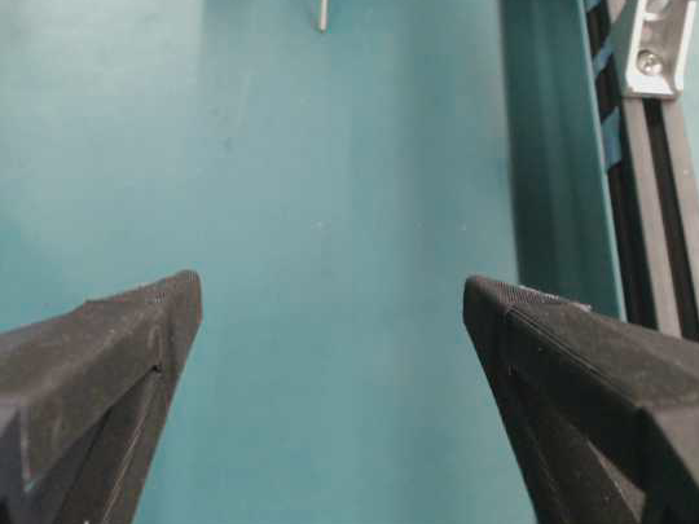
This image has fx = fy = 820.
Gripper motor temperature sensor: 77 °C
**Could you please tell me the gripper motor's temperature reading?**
The gripper motor's temperature reading is 77 °C.

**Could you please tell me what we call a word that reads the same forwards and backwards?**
A palindrome

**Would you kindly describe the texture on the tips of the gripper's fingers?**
Fine ridges

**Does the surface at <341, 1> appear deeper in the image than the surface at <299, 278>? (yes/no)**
Yes.

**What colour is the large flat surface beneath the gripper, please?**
Blue-green (teal)

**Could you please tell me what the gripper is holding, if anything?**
The gripper isn't holding anything.

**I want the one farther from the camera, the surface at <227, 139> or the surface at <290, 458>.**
surface at <227, 139>

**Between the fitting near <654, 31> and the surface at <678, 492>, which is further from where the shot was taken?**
fitting near <654, 31>

